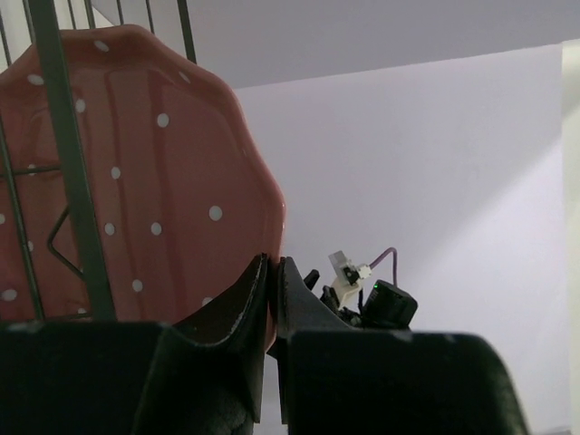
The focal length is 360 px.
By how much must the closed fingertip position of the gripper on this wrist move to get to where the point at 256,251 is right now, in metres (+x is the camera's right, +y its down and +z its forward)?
(-0.008, -0.004, 0.008)

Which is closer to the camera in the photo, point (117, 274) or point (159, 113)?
point (159, 113)

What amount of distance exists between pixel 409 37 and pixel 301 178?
1.328ft

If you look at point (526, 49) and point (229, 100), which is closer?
point (229, 100)

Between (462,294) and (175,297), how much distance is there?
0.89 m

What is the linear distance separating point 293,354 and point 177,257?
0.475 ft

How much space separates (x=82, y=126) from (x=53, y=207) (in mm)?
46

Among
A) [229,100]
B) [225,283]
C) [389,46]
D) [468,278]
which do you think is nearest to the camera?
[229,100]

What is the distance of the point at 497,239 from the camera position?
2.888 feet

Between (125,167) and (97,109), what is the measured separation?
29 mm

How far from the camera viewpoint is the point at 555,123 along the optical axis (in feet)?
2.82

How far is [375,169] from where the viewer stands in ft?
2.79

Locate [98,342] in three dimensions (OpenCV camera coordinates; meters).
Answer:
(-0.018, 0.011, 0.033)

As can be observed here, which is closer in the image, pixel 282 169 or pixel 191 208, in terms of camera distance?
pixel 191 208

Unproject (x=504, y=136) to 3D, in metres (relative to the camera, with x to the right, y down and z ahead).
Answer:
(0.525, -0.203, 0.855)

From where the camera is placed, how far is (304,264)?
869mm

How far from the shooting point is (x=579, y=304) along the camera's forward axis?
3.162 feet

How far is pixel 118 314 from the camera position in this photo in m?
0.18

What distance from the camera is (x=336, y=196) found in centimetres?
85.4

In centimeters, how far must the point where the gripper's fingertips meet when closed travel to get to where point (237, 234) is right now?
2.2

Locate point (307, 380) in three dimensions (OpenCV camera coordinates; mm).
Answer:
(2, 14, 31)

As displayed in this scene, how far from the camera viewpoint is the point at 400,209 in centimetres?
86.3

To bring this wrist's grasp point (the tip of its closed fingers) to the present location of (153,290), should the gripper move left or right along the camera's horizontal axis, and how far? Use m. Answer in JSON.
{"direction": "left", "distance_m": 0.060}

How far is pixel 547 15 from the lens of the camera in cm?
81.5

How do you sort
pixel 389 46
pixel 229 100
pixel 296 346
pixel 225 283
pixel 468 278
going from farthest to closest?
1. pixel 468 278
2. pixel 389 46
3. pixel 225 283
4. pixel 229 100
5. pixel 296 346

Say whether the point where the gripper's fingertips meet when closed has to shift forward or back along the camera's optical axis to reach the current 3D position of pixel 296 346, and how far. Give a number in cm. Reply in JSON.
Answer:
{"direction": "back", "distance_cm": 11.6}

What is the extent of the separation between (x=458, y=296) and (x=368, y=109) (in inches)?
20.40
